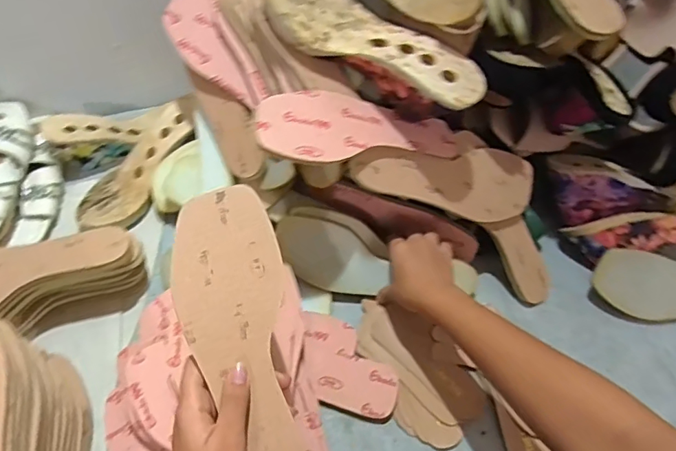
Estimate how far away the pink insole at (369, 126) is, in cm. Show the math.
Edge pixels: (254, 126), (448, 126)
True span ≈ 20.3 cm
Span in the image = 448 - 254 = 194 px
Focal length ≈ 490 px
Depth = focal length · true span / span in the image = 490 · 20.3 / 194 = 51.3 cm
